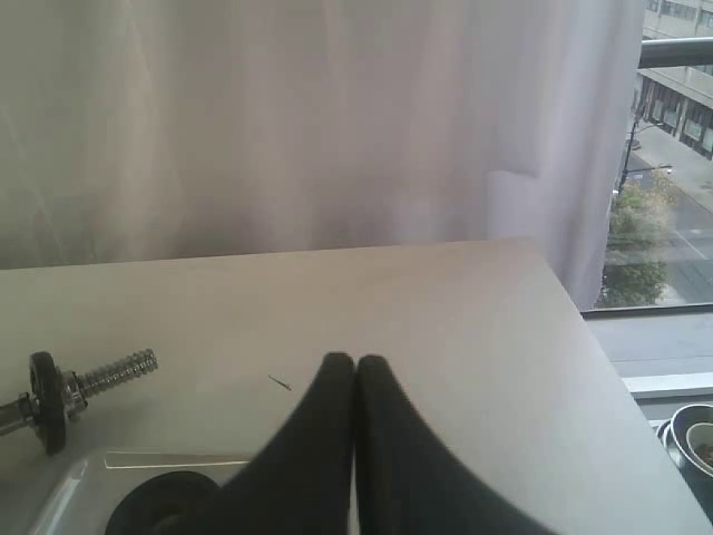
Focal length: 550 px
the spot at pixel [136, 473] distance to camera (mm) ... 492
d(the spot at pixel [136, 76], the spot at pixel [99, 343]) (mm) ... 338
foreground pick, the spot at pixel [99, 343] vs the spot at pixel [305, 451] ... spot at pixel [305, 451]
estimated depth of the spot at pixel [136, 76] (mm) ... 709
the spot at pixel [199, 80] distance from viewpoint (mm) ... 712
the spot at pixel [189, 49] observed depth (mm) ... 692
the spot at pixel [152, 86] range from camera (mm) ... 716
